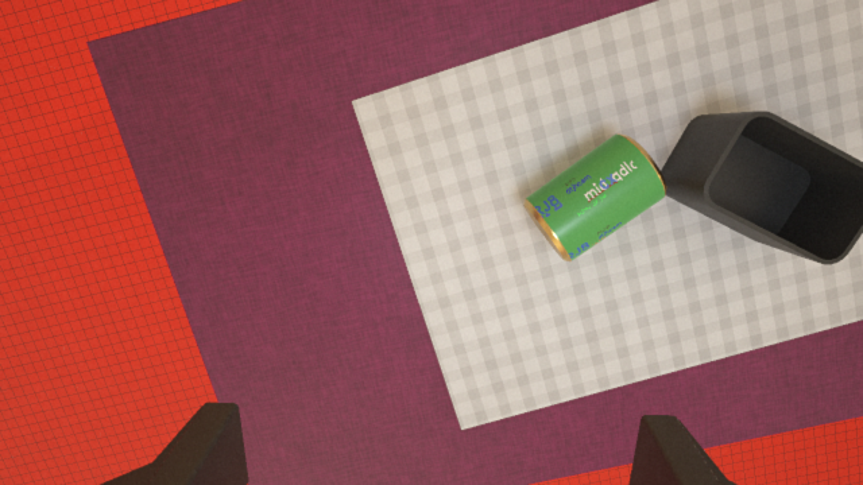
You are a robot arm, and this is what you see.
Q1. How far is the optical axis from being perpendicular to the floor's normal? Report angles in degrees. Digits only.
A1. 78

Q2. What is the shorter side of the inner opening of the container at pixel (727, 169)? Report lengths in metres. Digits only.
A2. 0.079

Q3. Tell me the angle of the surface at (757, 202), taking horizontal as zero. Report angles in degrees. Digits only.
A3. 0

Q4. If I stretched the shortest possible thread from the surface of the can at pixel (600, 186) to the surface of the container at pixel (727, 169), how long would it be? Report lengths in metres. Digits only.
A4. 0.014

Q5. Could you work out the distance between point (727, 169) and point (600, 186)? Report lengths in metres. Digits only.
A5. 0.162

